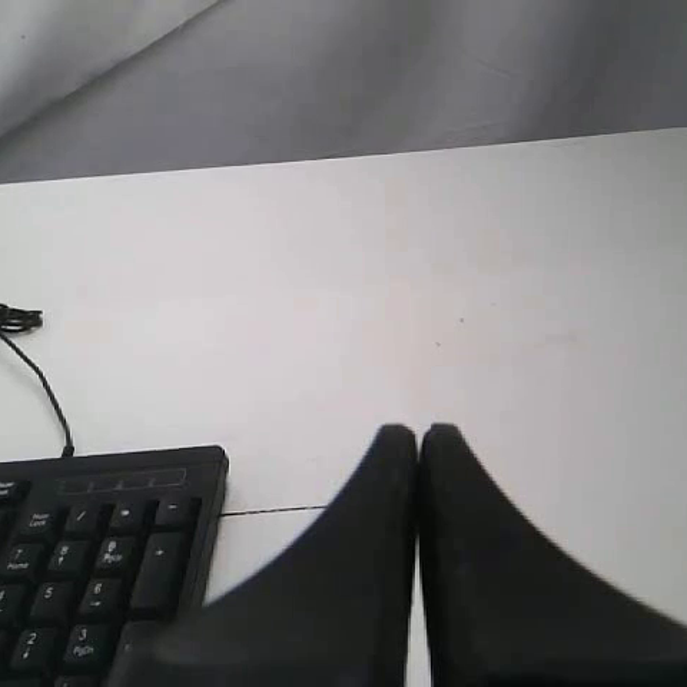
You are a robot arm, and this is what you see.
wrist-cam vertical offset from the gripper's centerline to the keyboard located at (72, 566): down by 121 millimeters
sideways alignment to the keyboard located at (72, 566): left by 134 millimeters
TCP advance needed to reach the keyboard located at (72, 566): 133 millimeters
